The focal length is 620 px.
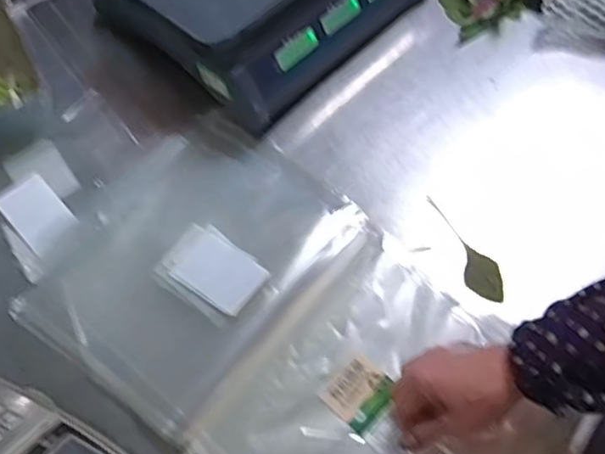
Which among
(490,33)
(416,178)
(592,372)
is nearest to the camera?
(592,372)

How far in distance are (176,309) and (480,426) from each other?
12.37 inches

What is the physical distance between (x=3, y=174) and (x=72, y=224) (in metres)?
0.13

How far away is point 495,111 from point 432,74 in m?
0.10

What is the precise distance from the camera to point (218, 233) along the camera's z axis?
0.67 m

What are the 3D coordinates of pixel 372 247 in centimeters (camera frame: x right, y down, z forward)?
(7.2, 1.9, 62.9)

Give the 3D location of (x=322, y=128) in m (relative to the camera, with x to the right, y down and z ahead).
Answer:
(0.024, -0.117, 0.724)

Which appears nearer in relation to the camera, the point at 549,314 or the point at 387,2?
the point at 549,314

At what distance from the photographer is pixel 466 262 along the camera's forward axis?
0.61 meters

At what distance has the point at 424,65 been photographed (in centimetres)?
74.6

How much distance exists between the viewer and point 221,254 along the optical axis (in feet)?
2.14

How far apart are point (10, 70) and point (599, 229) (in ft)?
2.20

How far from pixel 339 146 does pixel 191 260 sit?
8.14 inches

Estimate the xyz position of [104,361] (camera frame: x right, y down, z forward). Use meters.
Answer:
(-0.187, 0.126, 0.626)

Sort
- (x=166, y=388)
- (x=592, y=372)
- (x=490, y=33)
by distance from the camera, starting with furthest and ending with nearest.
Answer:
(x=490, y=33) > (x=166, y=388) > (x=592, y=372)

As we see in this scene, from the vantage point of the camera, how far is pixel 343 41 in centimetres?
74.9

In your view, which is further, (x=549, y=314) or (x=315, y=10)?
(x=315, y=10)

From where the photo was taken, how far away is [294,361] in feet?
1.94

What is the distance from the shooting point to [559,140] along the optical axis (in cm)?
66.3

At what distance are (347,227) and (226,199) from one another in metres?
0.14

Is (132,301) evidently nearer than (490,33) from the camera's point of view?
Yes

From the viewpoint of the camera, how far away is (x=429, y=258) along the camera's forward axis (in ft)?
2.03

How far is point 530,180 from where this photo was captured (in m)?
0.65
